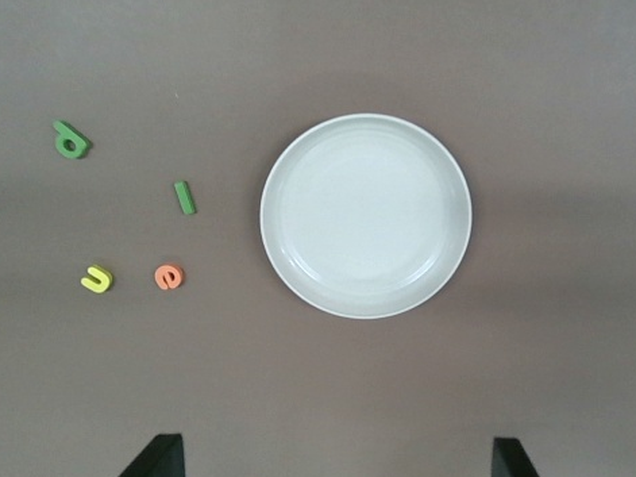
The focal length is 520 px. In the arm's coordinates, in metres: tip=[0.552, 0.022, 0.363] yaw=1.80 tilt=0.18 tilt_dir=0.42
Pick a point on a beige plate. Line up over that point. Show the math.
Beige plate: at (366, 215)
Where the gripper would land: (348, 212)
Error right in the image ≈ 0.018 m
Error up in the image ≈ -0.003 m
Image right, in the arm's axes = (cos(yaw), sin(yaw)) = (cos(1.80), sin(1.80)) = (-0.227, 0.974)
Image up, in the arm's axes = (-sin(yaw), cos(yaw)) = (-0.974, -0.227)
Move = error right × image right + error up × image up = 0.018 × (-0.227, 0.974) + (-0.003) × (-0.974, -0.227) = (-0.001, 0.018) m
Goal = tip + move = (0.552, 0.022) + (-0.001, 0.018) = (0.551, 0.040) m
Length of the move = √((-0.001)² + 0.018²) = 0.018 m
Lined up to begin with (within 0.02 m)? 0.018 < 0.02, so yes
